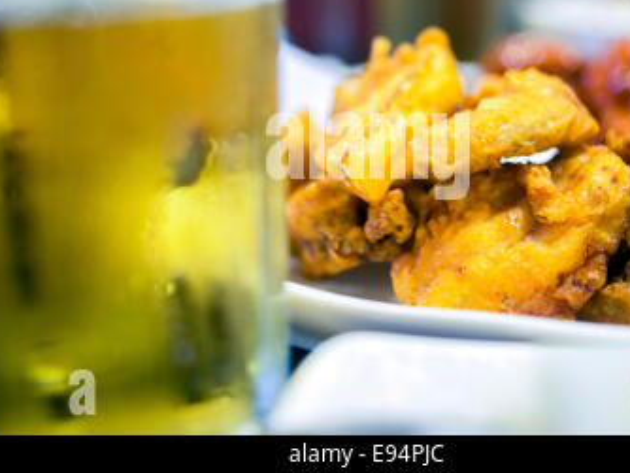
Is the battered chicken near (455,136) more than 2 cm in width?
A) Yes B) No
A) Yes

